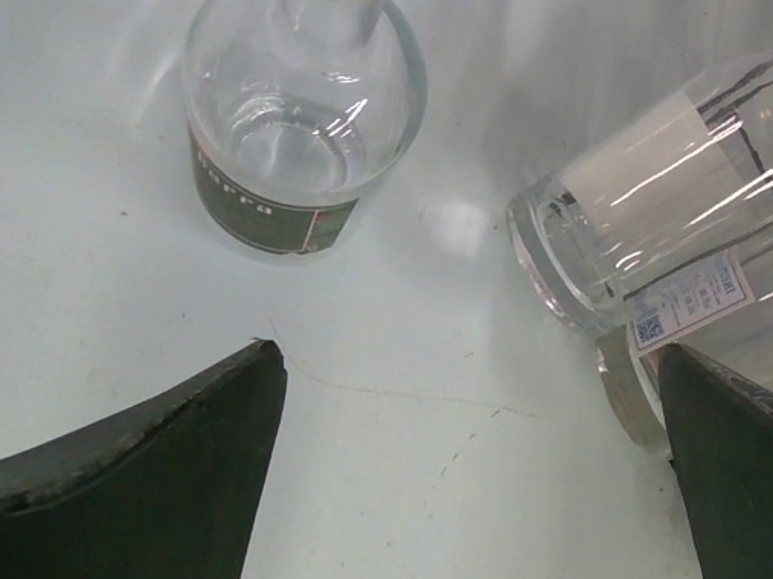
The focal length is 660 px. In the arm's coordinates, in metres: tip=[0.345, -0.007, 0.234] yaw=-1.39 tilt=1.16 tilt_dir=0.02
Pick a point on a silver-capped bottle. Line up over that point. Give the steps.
Silver-capped bottle: pixel (302, 75)
Where the gripper would land: (326, 408)
Offset right in the picture ≈ -0.036 m
Offset up in the picture ≈ 0.102 m
Picture right, in the arm's axes = (cos(yaw), sin(yaw)) = (cos(-1.39), sin(-1.39)) = (0.180, -0.984)
Picture up, in the arm's axes = (-sin(yaw), cos(yaw)) = (0.984, 0.180)
Move = offset right * picture right + offset up * picture up = -0.036 * (0.180, -0.984) + 0.102 * (0.984, 0.180) = (0.094, 0.054) m
Target = tip + move = (0.345, -0.007) + (0.094, 0.054) = (0.439, 0.047) m
Distance to move = sqrt(0.094^2 + 0.054^2) = 0.108 m
Lined up before moving (within 0.02 m)? 0.108 >= 0.02, so no
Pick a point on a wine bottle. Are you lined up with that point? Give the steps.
Wine bottle: pixel (729, 162)
Where the gripper would land: (326, 408)
Offset right in the picture ≈ 0.163 m
Offset up in the picture ≈ 0.111 m
Picture right, in the arm's axes = (cos(yaw), sin(yaw)) = (cos(-1.39), sin(-1.39)) = (0.180, -0.984)
Picture up, in the arm's axes = (-sin(yaw), cos(yaw)) = (0.984, 0.180)
Move = offset right * picture right + offset up * picture up = 0.163 * (0.180, -0.984) + 0.111 * (0.984, 0.180) = (0.139, -0.140) m
Target = tip + move = (0.345, -0.007) + (0.139, -0.140) = (0.484, -0.147) m
Distance to move = sqrt(0.139^2 + (-0.140)^2) = 0.197 m
Lined up (within 0.02 m)? 0.197 >= 0.02, so no
